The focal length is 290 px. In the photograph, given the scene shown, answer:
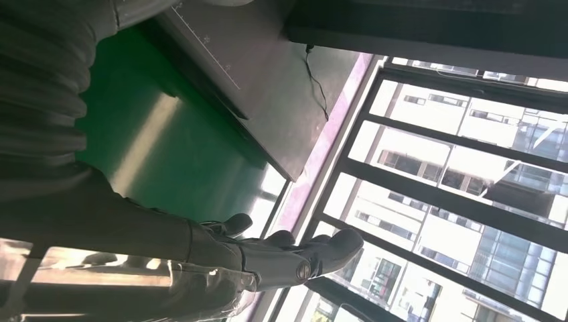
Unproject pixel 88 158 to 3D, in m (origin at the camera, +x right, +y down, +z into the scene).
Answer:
(-0.234, -0.008, 0.345)

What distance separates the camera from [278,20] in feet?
1.38

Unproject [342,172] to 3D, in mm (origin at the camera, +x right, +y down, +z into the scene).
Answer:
(671, 80, 3252)

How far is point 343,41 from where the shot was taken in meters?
0.40

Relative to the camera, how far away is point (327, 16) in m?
0.41

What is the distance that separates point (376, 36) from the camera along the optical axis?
0.37 meters

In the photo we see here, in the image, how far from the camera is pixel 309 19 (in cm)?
42.1

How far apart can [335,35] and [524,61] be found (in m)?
0.22

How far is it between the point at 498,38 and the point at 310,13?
24.1 cm

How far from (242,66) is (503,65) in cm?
31.1

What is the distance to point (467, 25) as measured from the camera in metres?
0.33

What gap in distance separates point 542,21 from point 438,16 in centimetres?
10.0

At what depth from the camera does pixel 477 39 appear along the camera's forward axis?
12.64 inches

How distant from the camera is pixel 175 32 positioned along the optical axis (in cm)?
29.7

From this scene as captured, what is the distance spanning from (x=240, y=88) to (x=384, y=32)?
20.3 centimetres

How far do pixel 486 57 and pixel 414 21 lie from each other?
93 millimetres

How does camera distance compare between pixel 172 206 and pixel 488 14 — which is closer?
pixel 488 14

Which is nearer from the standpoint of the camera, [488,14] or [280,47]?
[488,14]

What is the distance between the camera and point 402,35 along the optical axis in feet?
1.17

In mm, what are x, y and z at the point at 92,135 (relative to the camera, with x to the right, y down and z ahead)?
(-228, -35, 342)
